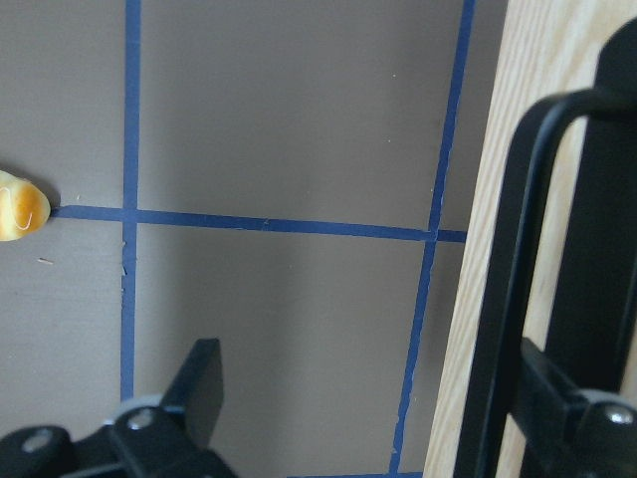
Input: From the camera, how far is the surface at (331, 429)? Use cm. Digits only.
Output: 41.9
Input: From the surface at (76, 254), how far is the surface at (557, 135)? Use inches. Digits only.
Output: 13.1
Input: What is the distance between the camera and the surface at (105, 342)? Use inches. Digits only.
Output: 14.2
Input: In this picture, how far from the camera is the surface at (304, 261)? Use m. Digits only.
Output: 0.376
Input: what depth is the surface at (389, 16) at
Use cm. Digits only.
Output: 34.3
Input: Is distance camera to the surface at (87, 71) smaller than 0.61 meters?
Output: yes
